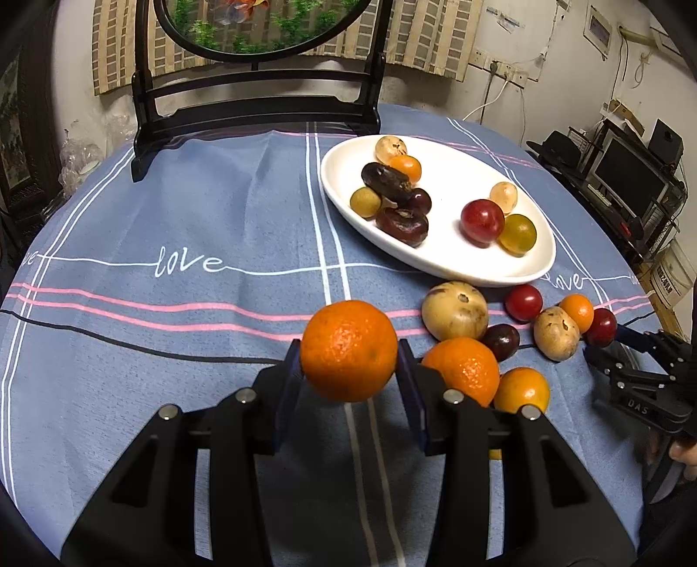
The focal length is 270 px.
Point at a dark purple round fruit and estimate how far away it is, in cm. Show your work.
Location: (405, 225)
Edges: (379, 211), (426, 235)
Apparent span = √((426 - 379)² + (235 - 211)²) = 53 px
Real span ≈ 4.1 cm
Depth = focal length × real span / apparent span = 270 × 4.1 / 53 = 20.9 cm
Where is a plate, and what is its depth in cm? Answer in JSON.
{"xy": [456, 178], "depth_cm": 31.2}
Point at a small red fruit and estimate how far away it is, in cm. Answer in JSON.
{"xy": [523, 302], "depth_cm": 17.5}
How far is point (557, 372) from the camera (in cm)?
15.6
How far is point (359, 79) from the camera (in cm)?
31.0
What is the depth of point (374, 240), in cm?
18.4
